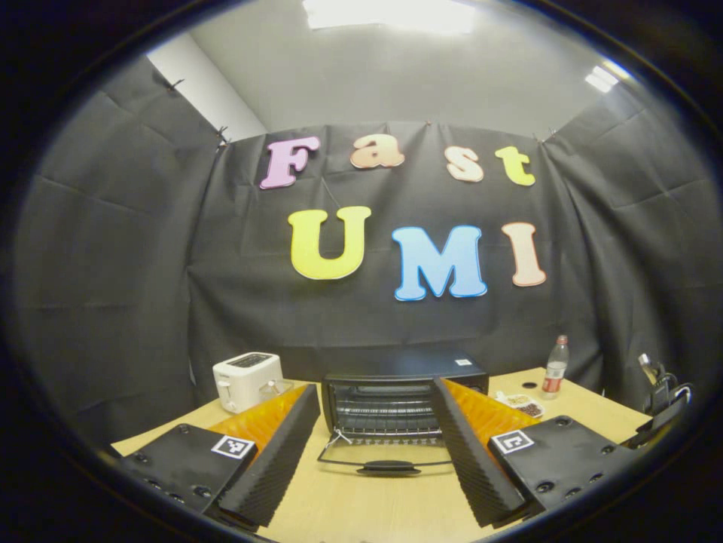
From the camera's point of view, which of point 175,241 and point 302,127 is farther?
point 302,127

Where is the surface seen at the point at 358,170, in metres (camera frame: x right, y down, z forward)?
(-0.015, -0.537, 1.035)

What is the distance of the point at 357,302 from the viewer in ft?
3.012

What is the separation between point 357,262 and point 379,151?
0.657 m

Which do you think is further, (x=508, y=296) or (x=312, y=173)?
(x=312, y=173)

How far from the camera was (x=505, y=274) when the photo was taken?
0.879 meters

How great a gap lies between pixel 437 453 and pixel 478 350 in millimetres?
558

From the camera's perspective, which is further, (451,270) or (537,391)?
(451,270)

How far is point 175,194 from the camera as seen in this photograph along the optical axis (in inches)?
32.95

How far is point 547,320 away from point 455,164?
92.4 cm

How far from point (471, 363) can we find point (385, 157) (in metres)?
1.039

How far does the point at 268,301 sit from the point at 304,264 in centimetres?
23.1

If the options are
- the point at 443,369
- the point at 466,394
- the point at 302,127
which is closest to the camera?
the point at 466,394

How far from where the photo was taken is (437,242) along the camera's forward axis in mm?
936

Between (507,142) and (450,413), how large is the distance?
1.540 meters

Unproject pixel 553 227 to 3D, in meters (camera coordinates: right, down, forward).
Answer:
(0.948, -0.256, 0.893)

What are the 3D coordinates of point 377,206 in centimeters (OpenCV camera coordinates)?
(6.7, -31.4, 98.7)

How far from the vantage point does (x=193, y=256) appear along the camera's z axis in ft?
3.149

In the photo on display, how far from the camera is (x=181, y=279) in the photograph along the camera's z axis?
86.6cm

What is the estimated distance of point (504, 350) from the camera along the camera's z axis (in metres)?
0.803

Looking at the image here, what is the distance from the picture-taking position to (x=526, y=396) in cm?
50.9

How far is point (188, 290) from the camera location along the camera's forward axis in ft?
2.971

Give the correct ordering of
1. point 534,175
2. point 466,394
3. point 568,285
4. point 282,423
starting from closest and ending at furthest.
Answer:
point 282,423, point 466,394, point 568,285, point 534,175
